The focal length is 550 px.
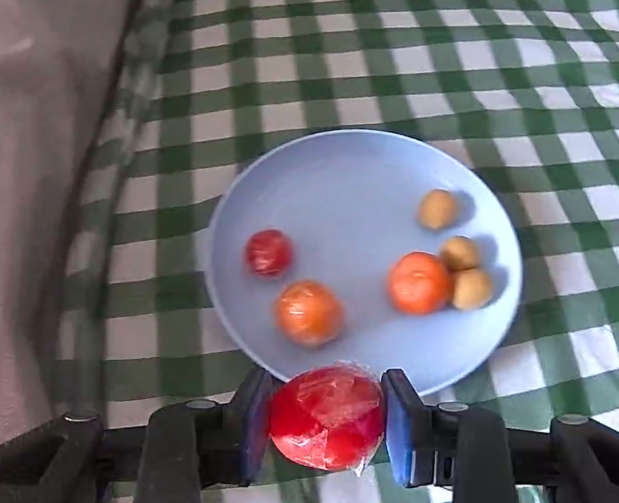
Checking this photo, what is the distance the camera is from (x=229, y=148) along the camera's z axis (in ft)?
1.34

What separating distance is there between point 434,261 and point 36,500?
281mm

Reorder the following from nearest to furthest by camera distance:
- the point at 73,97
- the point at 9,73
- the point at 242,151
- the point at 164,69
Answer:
the point at 9,73, the point at 73,97, the point at 242,151, the point at 164,69

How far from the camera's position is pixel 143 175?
15.62 inches

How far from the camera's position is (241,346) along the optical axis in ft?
0.98

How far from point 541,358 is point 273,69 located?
315 millimetres

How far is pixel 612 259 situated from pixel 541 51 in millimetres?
224

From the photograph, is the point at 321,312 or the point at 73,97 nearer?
the point at 321,312

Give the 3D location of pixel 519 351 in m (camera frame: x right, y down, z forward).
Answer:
(0.131, 0.063, 0.323)

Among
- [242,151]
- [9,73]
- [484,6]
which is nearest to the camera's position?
[9,73]

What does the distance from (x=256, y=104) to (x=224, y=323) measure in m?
0.20

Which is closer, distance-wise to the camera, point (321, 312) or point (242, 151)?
point (321, 312)

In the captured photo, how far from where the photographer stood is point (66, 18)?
0.34m

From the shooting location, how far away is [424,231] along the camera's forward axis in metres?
0.36

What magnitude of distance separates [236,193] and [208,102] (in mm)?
120

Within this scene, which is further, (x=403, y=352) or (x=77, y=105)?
(x=77, y=105)

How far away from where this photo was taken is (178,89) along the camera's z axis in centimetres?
44.4

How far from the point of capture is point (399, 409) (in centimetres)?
11.3

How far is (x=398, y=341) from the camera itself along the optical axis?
32.2 centimetres

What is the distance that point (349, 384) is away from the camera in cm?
13.3

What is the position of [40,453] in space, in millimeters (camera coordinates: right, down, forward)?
(-46, 34, 81)

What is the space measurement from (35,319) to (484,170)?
324 millimetres

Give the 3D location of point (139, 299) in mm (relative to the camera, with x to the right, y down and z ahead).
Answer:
(-110, 31, 342)
